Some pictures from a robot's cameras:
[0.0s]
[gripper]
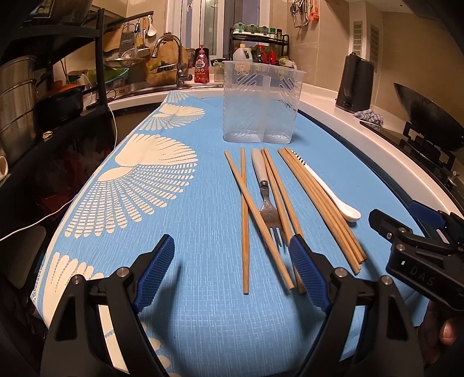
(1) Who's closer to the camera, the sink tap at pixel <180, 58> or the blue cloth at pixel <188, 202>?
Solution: The blue cloth is closer to the camera.
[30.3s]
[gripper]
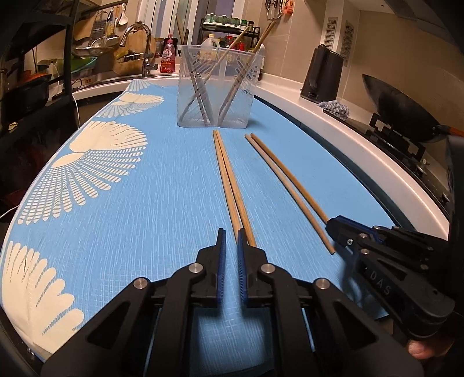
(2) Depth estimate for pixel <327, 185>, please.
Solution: Depth: 0.222 meters.
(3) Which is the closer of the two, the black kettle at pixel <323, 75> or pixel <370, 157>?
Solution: Pixel <370, 157> is closer.
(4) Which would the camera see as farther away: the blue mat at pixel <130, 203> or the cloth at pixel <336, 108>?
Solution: The cloth is further away.
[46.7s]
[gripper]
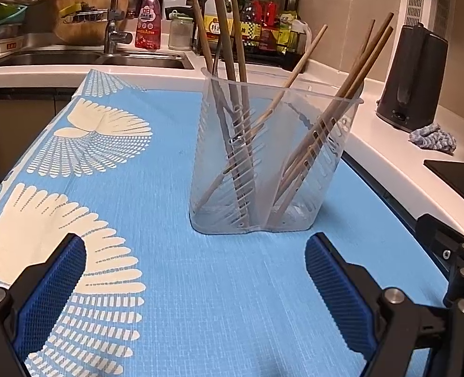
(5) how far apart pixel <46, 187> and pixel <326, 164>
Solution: Close to 0.303 meters.
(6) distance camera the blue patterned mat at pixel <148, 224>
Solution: I'd say 0.279 meters.
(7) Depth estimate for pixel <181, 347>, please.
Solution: Somewhere near 0.181 meters.
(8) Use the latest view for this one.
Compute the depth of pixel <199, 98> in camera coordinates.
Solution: That's 0.618 meters.
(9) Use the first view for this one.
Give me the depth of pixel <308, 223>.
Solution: 0.173 meters, roughly.
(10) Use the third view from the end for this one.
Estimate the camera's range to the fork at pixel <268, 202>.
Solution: I'd estimate 0.195 meters.
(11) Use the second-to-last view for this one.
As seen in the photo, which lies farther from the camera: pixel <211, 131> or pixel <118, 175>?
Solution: Pixel <211, 131> is deeper.
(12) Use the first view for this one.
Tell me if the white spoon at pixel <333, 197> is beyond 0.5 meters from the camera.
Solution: nope
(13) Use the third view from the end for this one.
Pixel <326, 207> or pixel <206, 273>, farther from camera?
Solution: My answer is pixel <326, 207>.
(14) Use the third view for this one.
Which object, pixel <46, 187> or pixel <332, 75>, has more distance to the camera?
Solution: Pixel <332, 75> is the more distant one.
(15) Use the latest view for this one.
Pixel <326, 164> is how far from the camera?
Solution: I'd say 0.285 meters.
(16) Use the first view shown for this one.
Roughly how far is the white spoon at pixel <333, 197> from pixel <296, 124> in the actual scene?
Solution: They're about 0.321 meters apart.
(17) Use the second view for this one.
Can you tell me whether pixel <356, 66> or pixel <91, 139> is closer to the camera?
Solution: Pixel <91, 139> is closer to the camera.
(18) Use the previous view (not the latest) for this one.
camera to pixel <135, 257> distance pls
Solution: About 0.109 meters.
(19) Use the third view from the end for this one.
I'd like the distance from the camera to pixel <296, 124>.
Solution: It's 0.454 meters away.
